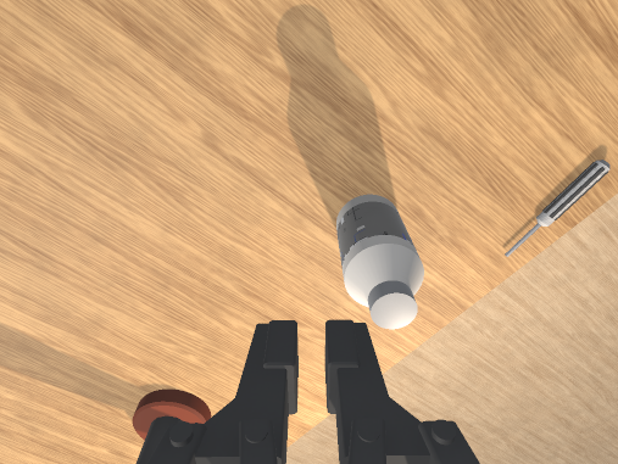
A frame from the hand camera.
the screwdriver at (567,197) z-depth (cm): 32.6
estimated depth of the bottle at (379,260) (cm): 25.8
3D dist the bottle at (379,260) to the screwdriver at (567,197) (cm): 19.1
depth reading for the spot at (567,173) (cm): 32.8
sensor-to-spot at (610,305) distance (cm): 130.4
nearest pick (the spot at (111,365), the spot at (415,7)): spot at (415,7)
